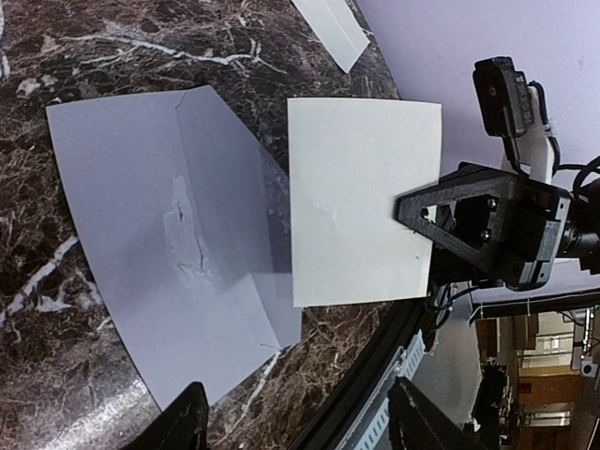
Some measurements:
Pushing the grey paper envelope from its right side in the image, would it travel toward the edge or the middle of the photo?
The edge.
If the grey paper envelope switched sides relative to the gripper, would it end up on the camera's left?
No.
